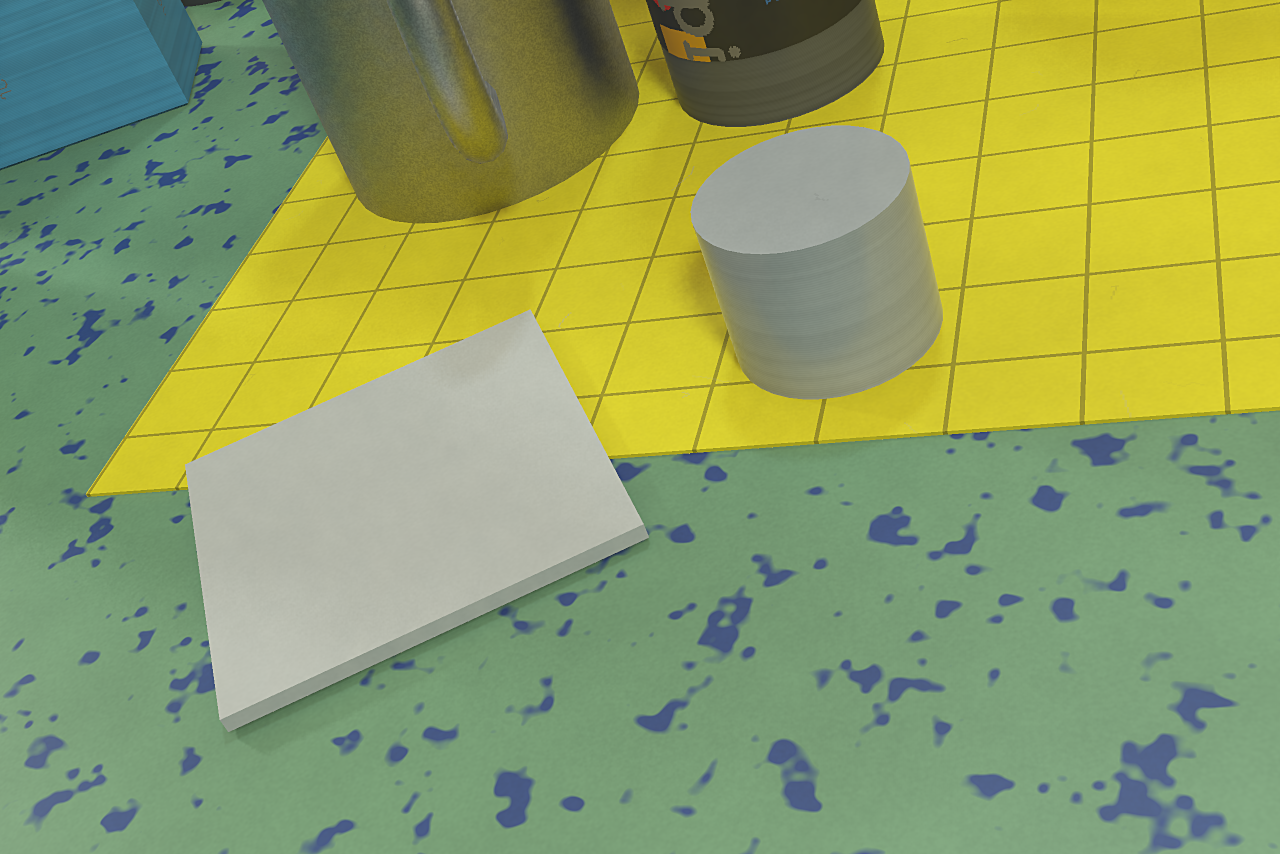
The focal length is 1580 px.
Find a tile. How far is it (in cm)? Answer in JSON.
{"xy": [397, 516], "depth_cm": 25.1}
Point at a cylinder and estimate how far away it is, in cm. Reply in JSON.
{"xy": [820, 261], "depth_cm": 22.9}
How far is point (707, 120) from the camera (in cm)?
32.2
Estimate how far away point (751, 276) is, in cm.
23.4
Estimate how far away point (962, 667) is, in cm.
19.9
